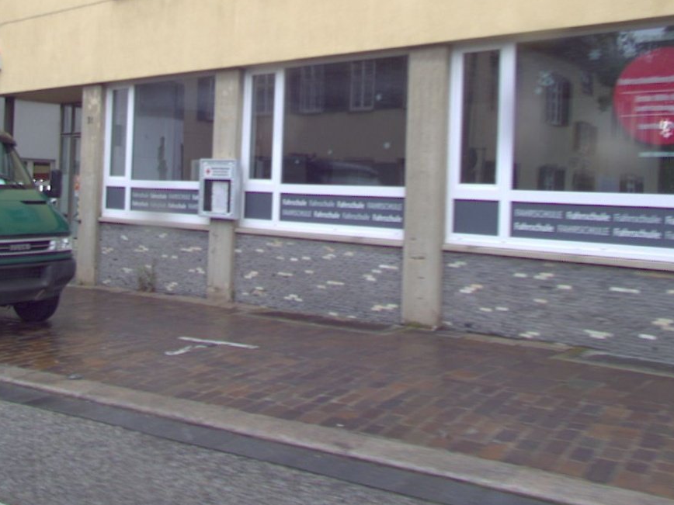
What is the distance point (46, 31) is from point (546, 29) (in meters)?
8.75

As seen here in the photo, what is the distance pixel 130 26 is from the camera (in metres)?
11.3

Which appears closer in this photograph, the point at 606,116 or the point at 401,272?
the point at 401,272

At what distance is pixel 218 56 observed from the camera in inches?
400

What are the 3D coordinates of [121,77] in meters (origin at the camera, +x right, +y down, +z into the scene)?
(-3.31, -2.61, 11.43)

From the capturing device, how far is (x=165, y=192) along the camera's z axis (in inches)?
441

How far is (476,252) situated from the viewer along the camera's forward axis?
824 cm

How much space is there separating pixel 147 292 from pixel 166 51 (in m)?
3.44

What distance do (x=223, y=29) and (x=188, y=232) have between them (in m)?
2.81

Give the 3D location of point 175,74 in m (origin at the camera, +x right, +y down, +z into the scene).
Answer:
(-2.31, -2.48, 10.74)

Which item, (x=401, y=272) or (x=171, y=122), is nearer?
(x=401, y=272)

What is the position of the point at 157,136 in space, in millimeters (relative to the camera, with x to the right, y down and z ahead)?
(-3102, -1943, 12978)

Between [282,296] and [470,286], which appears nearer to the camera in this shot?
[470,286]

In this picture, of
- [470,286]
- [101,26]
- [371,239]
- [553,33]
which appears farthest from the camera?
[101,26]

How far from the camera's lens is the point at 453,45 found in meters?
8.33

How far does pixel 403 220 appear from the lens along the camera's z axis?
29.0ft

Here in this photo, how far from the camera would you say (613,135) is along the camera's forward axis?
13.7 meters

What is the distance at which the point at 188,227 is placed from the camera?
10.7 m

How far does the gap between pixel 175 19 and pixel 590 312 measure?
6688 mm

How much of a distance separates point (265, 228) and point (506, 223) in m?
3.25

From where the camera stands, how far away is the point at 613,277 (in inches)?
296

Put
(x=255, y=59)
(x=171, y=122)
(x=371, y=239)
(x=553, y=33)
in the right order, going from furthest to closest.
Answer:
(x=171, y=122) → (x=255, y=59) → (x=371, y=239) → (x=553, y=33)

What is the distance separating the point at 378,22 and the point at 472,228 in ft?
8.10
